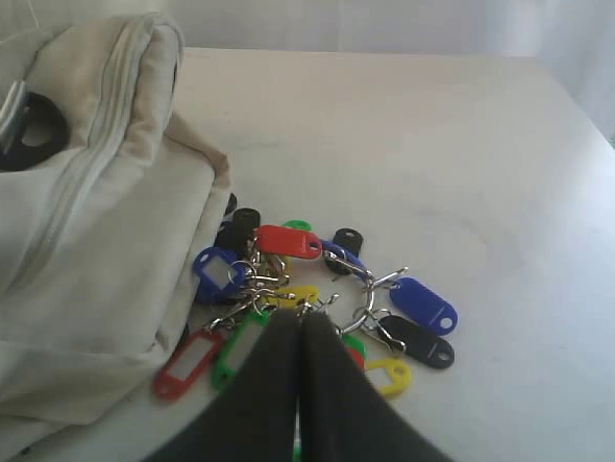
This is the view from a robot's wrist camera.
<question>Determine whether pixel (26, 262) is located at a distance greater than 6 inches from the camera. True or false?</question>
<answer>True</answer>
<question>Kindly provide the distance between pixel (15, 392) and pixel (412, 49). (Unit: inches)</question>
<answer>25.5</answer>
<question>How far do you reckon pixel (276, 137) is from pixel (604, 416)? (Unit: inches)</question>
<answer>13.9</answer>
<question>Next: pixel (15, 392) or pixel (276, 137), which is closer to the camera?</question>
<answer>pixel (15, 392)</answer>
